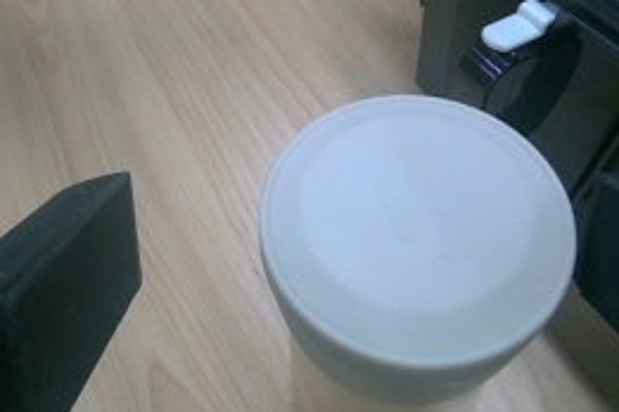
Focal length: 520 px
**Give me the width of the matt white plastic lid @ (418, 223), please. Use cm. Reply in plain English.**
In reality, the matt white plastic lid @ (418, 223) is 5.8 cm wide.

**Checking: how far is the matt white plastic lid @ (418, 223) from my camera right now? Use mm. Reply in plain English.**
The distance between the lens and the matt white plastic lid @ (418, 223) is 107 mm.

